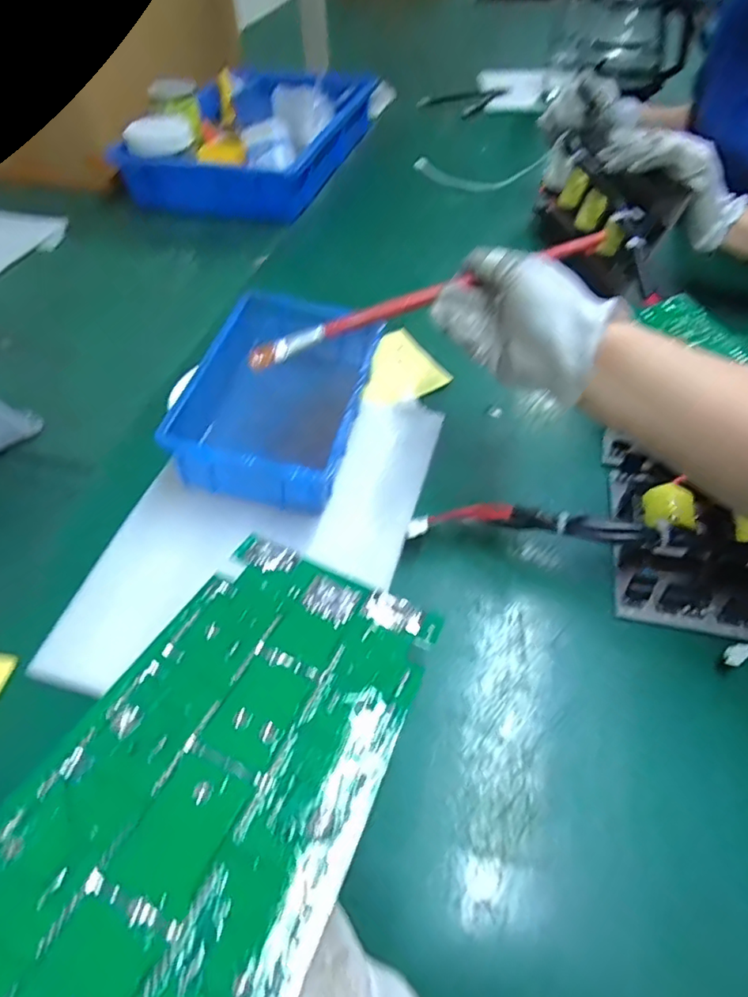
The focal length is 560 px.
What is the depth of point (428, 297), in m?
0.38
